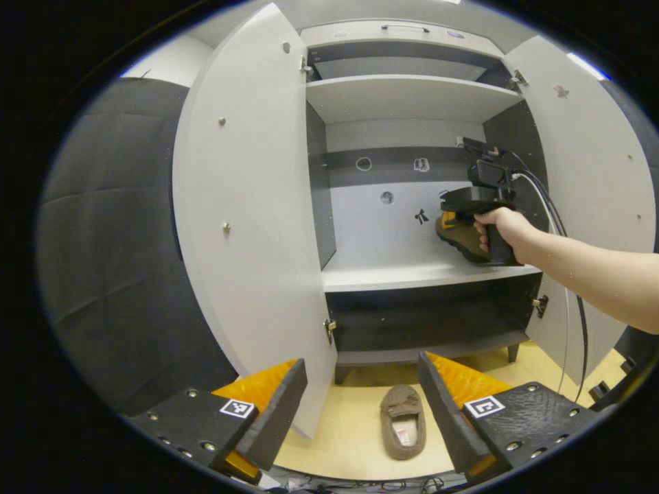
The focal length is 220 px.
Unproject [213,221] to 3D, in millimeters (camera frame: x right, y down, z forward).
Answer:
(-81, -19, 135)

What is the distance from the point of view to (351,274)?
0.414 meters

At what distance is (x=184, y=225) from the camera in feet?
0.366

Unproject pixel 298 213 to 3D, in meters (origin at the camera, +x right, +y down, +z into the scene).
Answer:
(-0.043, -0.052, 0.297)

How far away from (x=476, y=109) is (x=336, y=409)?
931mm

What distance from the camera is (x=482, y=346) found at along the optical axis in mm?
345

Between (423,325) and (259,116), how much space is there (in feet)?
1.897

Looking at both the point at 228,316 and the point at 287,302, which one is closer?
the point at 228,316

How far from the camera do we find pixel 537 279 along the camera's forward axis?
1.025 feet

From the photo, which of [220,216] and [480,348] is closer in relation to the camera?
[220,216]

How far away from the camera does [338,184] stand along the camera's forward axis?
1.953 ft

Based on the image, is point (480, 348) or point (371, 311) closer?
point (480, 348)

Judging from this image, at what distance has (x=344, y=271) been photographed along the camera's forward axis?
1.443ft

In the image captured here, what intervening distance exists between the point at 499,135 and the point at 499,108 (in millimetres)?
96

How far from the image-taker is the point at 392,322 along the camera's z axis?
52.4 centimetres

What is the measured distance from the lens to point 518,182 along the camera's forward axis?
0.368 metres

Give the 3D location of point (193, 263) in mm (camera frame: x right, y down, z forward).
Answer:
(-86, 11, 118)

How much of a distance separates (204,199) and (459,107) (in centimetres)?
63.1

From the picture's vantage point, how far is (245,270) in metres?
0.171

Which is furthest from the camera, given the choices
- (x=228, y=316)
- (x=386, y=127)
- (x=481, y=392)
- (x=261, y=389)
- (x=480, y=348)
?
(x=386, y=127)

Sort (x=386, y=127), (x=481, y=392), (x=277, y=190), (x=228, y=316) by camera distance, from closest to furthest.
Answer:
(x=481, y=392)
(x=228, y=316)
(x=277, y=190)
(x=386, y=127)

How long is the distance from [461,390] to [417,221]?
552 mm

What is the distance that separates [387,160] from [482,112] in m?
0.344
